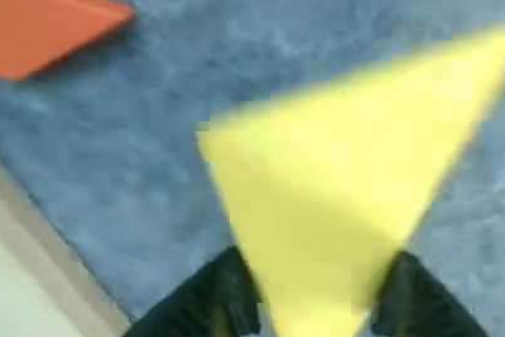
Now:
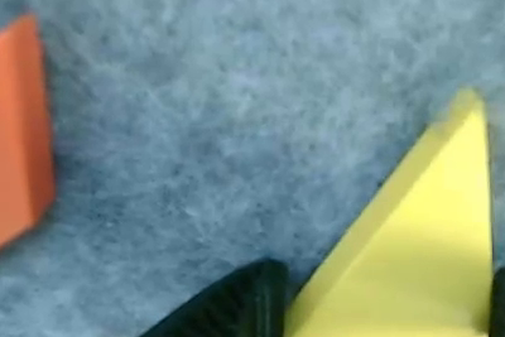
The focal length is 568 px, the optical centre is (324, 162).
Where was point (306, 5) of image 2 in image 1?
out of view
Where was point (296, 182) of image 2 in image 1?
out of view
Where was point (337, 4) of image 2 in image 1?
out of view
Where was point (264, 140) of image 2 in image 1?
out of view
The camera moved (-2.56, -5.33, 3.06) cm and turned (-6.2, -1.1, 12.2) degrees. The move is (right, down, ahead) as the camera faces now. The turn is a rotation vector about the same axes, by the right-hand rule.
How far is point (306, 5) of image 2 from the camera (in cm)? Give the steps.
Match in image 1: out of view, so can't triangulate
Depth by eye ~ 8.5 cm
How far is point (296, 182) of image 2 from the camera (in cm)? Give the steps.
Match in image 1: out of view, so can't triangulate
Depth by eye ~ 10.1 cm
